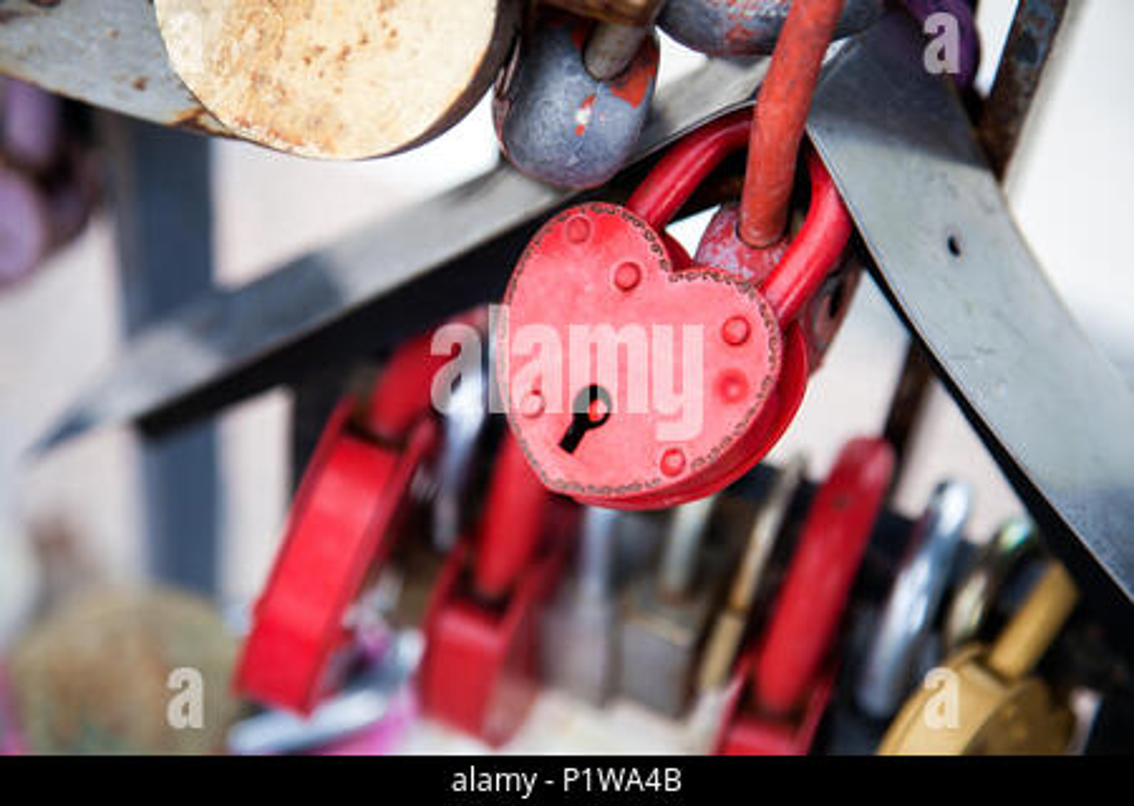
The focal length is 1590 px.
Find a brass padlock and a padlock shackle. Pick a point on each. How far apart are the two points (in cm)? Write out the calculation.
Brass padlock: pixel (994, 691), depth ≈ 32.9 cm
Padlock shackle: pixel (802, 245), depth ≈ 27.3 cm
Difference across the image ≈ 10.0 cm
Depth difference = 32.9 − 27.3 = 5.6 cm
Straight-line distance = √(difference across the image² + depth difference²) = √(10.0² + 5.6²) = 11.5 cm
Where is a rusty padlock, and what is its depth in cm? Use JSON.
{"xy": [648, 323], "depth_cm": 26.8}
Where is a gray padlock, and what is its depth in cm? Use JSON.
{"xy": [913, 603], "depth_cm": 35.0}
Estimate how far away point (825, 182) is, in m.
0.277
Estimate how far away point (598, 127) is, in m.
0.273
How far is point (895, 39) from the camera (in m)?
0.287
